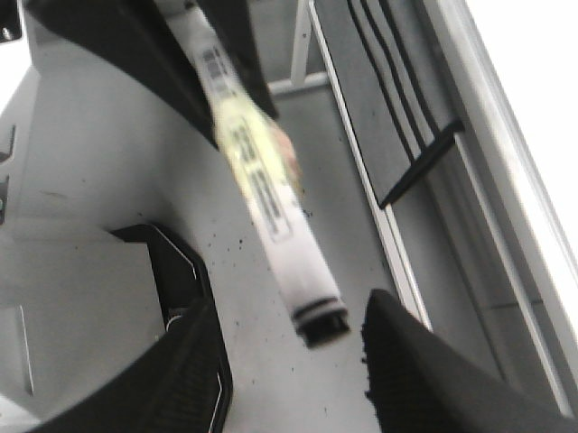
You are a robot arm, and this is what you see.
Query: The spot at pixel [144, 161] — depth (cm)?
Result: 115.3 centimetres.
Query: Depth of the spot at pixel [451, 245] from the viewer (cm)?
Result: 108.9 centimetres.
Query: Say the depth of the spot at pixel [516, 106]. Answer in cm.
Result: 30.8 centimetres.
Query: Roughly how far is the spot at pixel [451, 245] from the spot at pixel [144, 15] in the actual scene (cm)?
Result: 106.7 centimetres.
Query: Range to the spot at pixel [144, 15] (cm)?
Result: 12.4 centimetres.
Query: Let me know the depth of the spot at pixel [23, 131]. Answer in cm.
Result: 46.3 centimetres.
